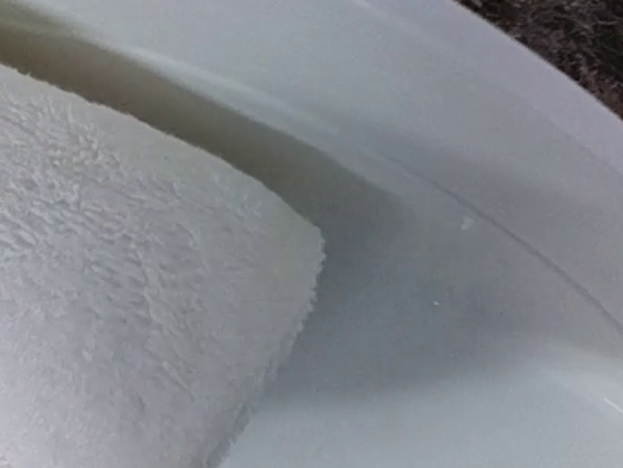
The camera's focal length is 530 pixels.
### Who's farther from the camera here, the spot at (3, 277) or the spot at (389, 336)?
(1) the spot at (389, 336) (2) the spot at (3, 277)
1

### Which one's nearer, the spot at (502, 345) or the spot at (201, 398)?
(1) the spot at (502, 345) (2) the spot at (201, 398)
2

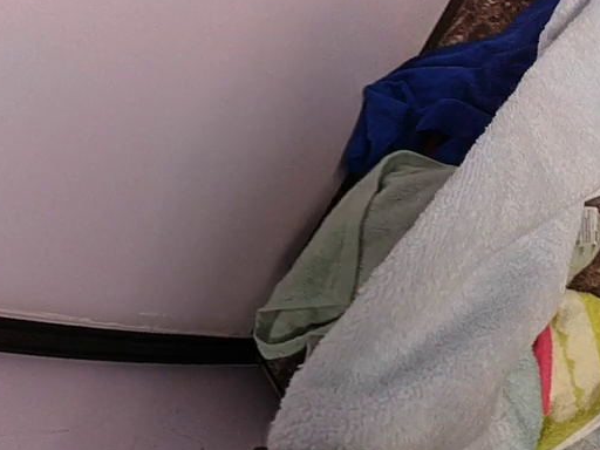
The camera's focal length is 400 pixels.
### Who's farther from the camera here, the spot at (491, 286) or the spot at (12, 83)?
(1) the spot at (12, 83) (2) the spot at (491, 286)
1

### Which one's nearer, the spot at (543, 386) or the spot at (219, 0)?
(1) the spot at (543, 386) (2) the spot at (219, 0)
1

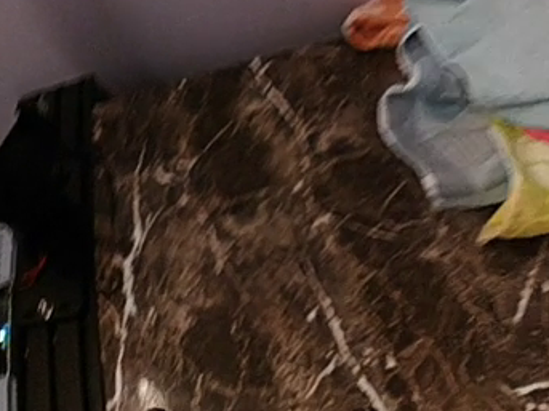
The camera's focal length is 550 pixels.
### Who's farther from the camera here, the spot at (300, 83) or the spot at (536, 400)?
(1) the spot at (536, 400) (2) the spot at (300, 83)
2

